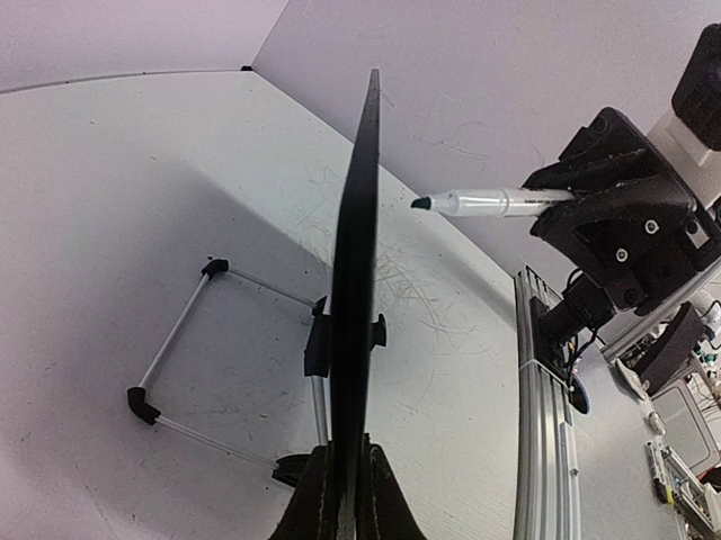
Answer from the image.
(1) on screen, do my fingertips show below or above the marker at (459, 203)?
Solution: Below.
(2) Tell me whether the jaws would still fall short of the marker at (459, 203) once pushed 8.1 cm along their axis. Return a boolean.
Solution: False
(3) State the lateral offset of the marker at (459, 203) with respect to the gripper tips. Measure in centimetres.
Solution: 3.2 cm to the right.
